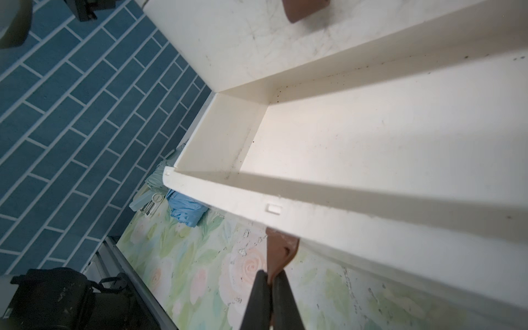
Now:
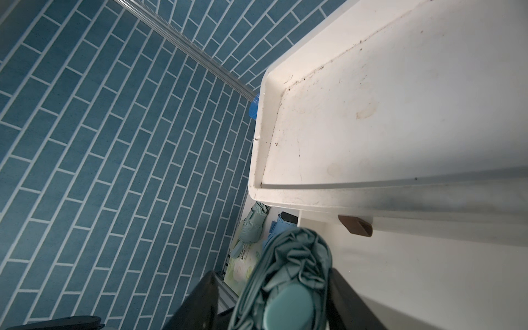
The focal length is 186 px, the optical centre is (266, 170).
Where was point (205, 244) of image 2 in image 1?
[103, 194]
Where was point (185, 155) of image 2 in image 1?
[94, 61]
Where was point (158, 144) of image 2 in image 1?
[46, 24]
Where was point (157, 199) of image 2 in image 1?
[24, 102]
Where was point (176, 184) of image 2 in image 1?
[70, 95]
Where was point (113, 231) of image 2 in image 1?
out of view
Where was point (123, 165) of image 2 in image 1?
out of view
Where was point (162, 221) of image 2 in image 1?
[28, 139]
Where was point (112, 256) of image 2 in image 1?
out of view
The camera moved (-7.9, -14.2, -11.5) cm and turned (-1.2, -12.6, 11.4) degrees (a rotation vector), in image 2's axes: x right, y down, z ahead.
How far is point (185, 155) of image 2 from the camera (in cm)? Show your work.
In image 1: (94, 61)
Lens distortion: small, but non-square pixels can throw off triangulation
Estimated depth: about 69.0 cm
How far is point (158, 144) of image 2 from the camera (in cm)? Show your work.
In image 1: (46, 24)
Lens distortion: small, but non-square pixels can throw off triangulation
Estimated depth: about 63.9 cm
